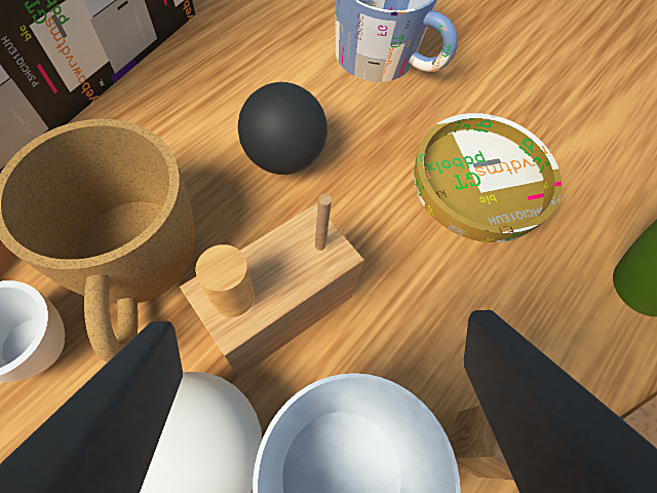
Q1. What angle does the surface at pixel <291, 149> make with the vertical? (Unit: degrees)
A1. 24 deg

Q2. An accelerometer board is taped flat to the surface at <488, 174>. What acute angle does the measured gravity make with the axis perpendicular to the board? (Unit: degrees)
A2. 0 deg

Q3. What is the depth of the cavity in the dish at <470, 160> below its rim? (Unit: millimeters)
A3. 12 millimetres

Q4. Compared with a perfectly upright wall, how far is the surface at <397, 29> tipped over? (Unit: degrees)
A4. 3 deg

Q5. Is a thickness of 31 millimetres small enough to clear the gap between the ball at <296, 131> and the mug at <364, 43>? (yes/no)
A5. yes

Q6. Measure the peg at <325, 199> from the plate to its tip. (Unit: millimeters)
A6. 42 millimetres

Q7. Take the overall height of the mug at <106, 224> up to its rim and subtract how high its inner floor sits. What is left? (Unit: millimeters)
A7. 63 millimetres

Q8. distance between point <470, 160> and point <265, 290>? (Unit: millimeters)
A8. 185 millimetres

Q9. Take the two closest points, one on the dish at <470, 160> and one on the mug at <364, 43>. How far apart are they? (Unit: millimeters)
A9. 39 millimetres

